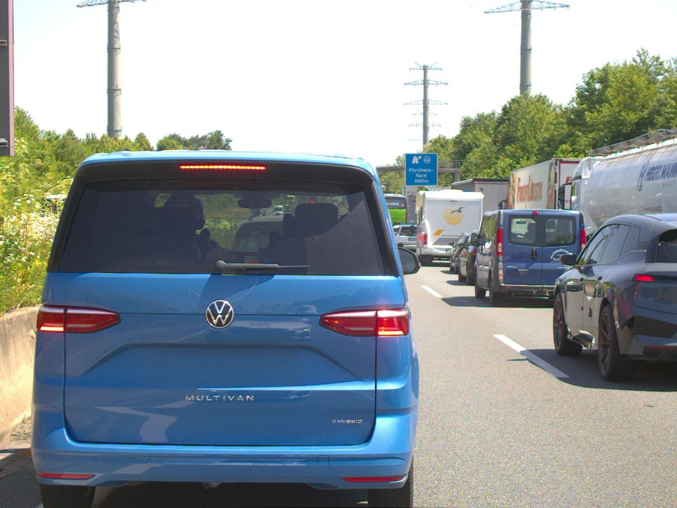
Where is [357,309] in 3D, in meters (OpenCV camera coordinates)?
(0.09, 0.25, 6.69)

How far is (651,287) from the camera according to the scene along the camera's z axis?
13.7 m

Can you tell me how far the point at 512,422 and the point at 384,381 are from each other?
195 inches

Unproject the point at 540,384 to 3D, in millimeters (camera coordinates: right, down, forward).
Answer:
(1985, 1272, 14230)

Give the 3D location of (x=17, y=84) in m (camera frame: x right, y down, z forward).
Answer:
(-3.01, -1.57, 13.54)

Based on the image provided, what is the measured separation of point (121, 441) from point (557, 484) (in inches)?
117

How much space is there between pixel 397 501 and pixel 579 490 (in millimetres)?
1813

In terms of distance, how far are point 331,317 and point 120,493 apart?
1.27m

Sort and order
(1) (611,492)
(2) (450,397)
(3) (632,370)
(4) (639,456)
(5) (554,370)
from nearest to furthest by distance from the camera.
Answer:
(1) (611,492) → (4) (639,456) → (2) (450,397) → (3) (632,370) → (5) (554,370)

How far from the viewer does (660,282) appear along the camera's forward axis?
13.6 metres

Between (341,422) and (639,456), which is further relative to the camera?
(639,456)

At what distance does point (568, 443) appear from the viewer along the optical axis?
1034cm

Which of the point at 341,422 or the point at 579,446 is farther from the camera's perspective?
the point at 579,446

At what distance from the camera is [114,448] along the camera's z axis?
670 centimetres

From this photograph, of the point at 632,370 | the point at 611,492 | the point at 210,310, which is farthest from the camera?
the point at 632,370

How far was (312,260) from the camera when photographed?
22.1 feet

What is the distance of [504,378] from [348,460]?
8278 millimetres

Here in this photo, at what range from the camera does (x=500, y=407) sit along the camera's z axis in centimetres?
1239

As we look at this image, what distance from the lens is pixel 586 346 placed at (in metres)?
17.1

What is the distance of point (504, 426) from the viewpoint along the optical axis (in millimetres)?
11156

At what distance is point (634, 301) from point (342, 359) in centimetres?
770

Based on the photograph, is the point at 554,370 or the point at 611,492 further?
the point at 554,370

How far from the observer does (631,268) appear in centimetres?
1458
